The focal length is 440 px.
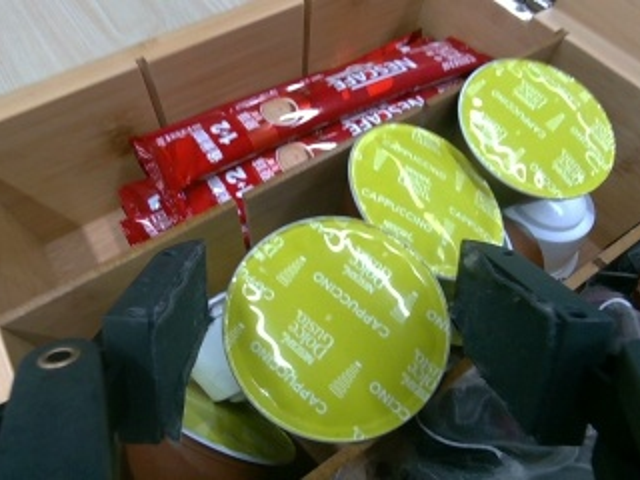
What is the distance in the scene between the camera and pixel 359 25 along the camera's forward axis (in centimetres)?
19.6

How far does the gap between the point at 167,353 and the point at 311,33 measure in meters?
0.157

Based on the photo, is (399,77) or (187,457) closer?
(187,457)

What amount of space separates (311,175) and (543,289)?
0.076 meters

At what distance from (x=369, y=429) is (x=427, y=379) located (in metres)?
0.016

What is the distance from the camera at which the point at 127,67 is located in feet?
0.480

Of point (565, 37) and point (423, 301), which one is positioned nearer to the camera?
point (423, 301)

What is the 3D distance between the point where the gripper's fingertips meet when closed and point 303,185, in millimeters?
32

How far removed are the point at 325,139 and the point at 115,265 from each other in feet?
0.296

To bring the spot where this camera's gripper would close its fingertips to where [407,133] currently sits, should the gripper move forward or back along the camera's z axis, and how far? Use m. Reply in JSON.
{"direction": "forward", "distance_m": 0.026}

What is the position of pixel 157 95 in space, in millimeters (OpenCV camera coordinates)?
(-61, -55, 160)

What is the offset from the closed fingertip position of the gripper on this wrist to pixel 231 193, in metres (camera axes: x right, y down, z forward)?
(-0.034, -0.023, 0.041)

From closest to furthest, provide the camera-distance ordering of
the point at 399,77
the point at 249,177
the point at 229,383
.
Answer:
the point at 229,383, the point at 249,177, the point at 399,77

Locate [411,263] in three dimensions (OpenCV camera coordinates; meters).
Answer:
(0.019, 0.005, 0.094)

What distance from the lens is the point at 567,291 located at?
0.071 metres

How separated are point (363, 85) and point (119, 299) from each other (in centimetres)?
13.5

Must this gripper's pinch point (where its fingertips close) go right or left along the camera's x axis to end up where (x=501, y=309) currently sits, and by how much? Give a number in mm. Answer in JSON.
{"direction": "right", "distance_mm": 30}

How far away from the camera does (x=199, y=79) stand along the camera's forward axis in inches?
6.51

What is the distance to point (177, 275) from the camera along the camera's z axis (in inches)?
3.01

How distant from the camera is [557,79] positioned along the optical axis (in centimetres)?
15.2

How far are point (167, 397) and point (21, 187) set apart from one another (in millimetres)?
130

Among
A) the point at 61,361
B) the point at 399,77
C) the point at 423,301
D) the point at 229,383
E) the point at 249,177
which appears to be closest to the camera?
the point at 61,361

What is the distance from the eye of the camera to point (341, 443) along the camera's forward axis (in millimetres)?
92

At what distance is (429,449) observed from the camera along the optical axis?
0.130m

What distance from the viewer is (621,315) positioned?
130 millimetres

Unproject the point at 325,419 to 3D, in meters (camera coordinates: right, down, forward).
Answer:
(0.001, 0.038, 0.093)

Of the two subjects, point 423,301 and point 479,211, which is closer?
point 423,301
